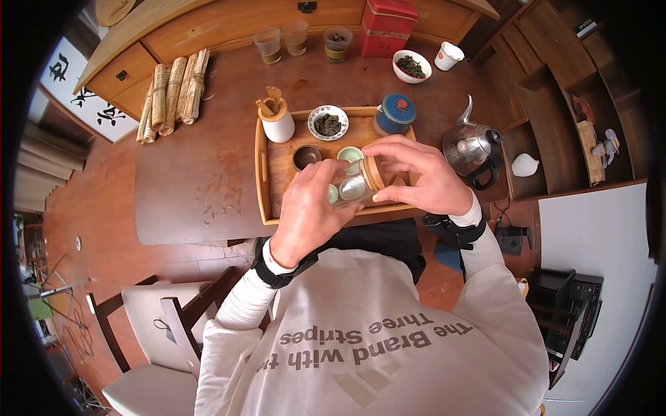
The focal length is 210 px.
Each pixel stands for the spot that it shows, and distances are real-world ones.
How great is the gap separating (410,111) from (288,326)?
0.44 metres

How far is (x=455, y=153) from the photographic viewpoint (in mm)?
465

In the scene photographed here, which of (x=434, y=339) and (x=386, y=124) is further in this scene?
(x=386, y=124)

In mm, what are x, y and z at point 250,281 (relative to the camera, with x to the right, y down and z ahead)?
(-127, 103, 280)

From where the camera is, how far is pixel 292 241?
26.0 centimetres

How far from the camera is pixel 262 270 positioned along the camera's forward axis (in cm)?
26.8

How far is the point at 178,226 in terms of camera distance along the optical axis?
1.489ft

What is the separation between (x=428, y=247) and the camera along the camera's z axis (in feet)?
3.77

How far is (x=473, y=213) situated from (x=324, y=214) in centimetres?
19.9

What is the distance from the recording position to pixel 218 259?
3.528ft

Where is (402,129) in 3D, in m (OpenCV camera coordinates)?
(0.137, -0.173, 0.417)

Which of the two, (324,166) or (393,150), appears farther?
(324,166)

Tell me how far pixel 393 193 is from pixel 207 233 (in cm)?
44.3

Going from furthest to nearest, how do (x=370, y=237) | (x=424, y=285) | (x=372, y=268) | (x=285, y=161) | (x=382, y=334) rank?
(x=424, y=285)
(x=370, y=237)
(x=285, y=161)
(x=372, y=268)
(x=382, y=334)

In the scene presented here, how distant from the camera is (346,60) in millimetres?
507

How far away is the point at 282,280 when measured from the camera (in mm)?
273

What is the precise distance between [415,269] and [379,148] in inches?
16.83

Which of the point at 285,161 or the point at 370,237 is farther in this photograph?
the point at 370,237

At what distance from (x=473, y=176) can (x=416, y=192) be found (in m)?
0.35

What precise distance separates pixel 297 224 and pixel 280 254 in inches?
1.79

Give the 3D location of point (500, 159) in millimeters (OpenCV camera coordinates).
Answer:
(386, -120, 387)

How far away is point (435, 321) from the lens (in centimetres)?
22.6

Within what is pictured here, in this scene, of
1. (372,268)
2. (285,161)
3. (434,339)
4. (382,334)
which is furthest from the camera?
(285,161)
